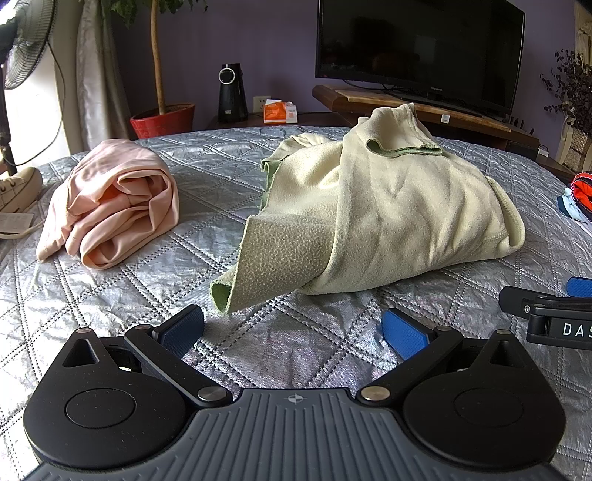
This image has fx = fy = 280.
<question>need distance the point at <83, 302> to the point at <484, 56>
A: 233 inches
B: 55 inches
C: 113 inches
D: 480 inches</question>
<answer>B</answer>
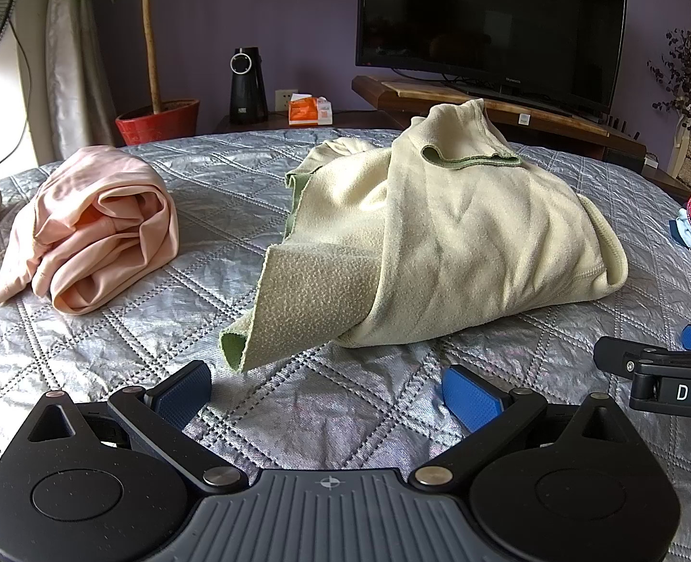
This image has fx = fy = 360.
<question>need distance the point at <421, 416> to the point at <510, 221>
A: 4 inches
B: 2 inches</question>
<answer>A</answer>
